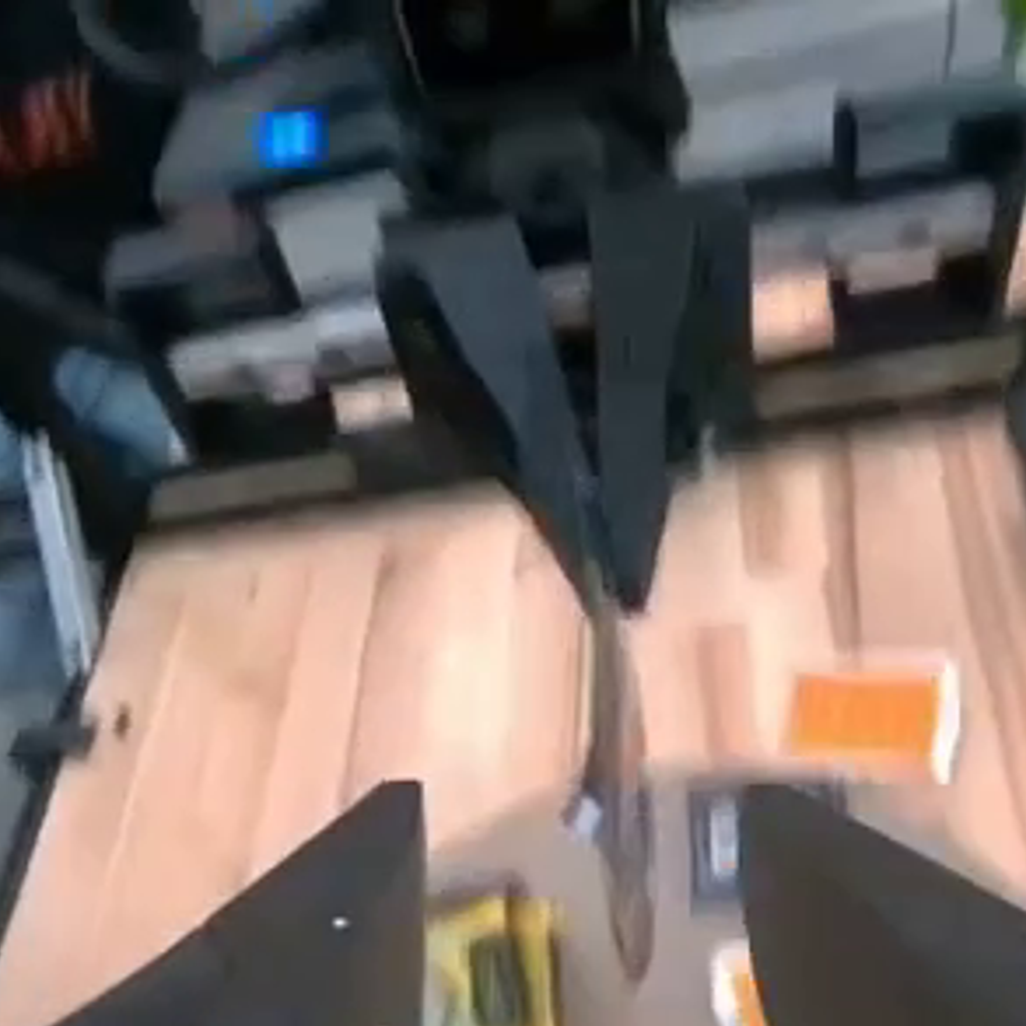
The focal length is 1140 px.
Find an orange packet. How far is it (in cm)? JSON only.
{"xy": [873, 719], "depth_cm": 56.1}
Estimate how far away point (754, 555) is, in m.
0.65
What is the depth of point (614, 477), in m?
0.19
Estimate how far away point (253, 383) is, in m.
0.25
